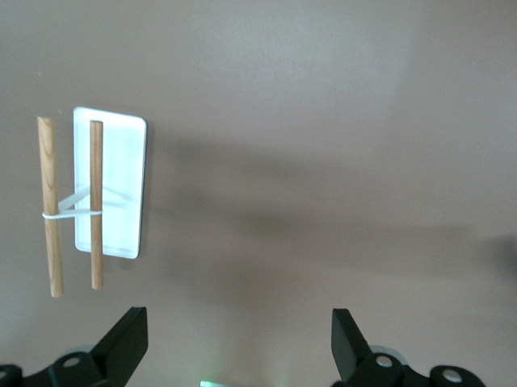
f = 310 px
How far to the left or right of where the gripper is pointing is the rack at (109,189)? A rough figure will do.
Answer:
The left/right gap between the gripper fingers and the rack at (109,189) measures 23 cm to the left.
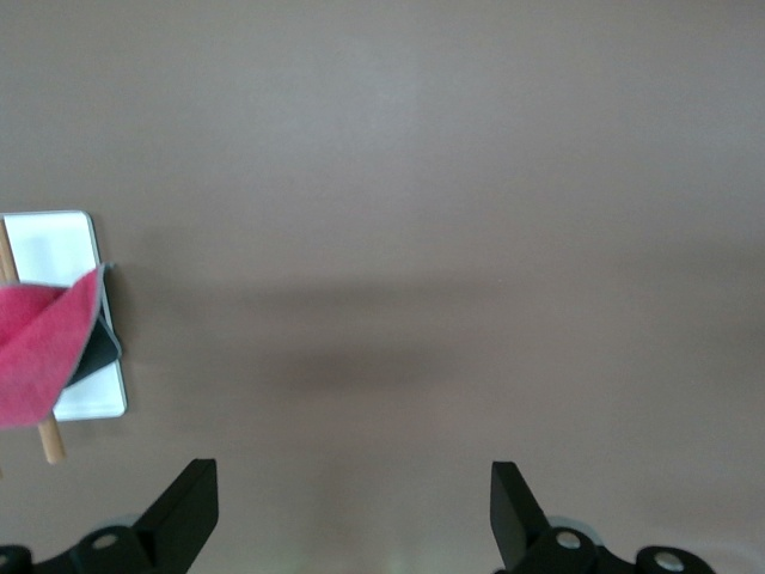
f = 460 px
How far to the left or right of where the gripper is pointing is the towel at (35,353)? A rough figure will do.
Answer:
The left/right gap between the gripper fingers and the towel at (35,353) measures 32 cm to the left.
